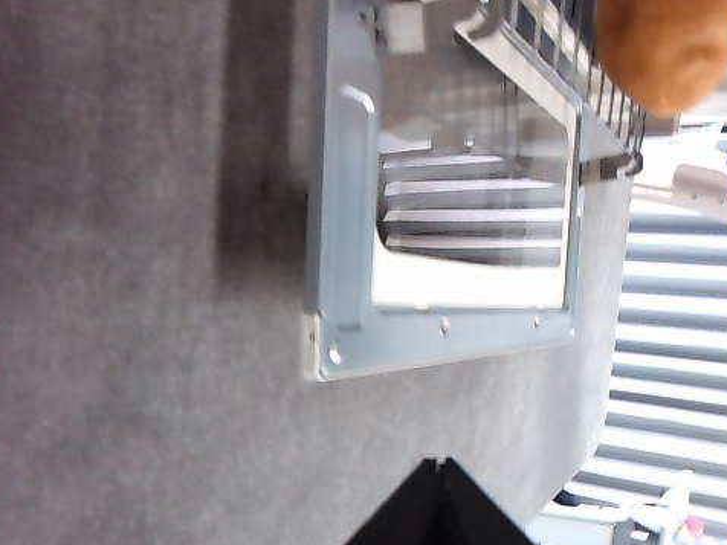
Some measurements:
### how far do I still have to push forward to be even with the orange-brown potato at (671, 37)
Close to 181 millimeters.

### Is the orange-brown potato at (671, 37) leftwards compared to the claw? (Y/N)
N

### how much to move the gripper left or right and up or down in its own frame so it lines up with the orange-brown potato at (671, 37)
Move 87 millimeters to the right and 86 millimeters up.

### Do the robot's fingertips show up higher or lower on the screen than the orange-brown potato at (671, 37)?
In the picture, the robot's fingertips appear lower than the orange-brown potato at (671, 37).

